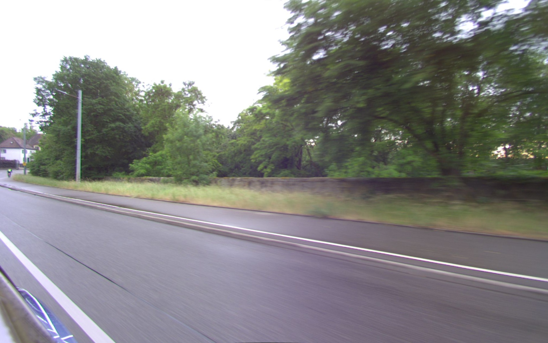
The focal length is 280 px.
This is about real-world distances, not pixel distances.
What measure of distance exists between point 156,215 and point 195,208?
76.5 inches

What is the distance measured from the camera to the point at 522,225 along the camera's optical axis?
610 cm

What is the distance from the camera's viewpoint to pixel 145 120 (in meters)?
32.9

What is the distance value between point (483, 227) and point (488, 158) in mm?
5869

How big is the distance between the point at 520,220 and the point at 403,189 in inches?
212

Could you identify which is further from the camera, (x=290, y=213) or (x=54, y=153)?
(x=54, y=153)

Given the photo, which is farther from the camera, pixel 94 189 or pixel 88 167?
pixel 88 167

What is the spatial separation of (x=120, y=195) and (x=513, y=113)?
65.8ft

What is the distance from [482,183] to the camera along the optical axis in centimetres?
1010

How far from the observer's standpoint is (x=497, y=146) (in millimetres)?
9963

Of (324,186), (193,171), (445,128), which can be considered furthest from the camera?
(193,171)

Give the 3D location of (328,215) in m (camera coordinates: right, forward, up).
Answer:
(1.71, 8.34, -1.29)

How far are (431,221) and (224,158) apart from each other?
3586cm

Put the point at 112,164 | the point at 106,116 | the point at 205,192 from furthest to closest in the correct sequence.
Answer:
the point at 112,164 → the point at 106,116 → the point at 205,192

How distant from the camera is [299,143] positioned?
26462 millimetres

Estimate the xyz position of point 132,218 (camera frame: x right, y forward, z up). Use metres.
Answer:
(-4.85, 10.08, -1.65)

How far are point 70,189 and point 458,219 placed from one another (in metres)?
29.0

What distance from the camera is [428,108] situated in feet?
30.2

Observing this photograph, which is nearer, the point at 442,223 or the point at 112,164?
the point at 442,223

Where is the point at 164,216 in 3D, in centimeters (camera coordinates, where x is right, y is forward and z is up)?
(-358, 970, -151)

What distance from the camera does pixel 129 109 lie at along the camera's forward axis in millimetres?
34757

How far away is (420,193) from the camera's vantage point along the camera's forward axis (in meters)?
11.4

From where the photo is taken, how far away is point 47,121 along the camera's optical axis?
33.3 m
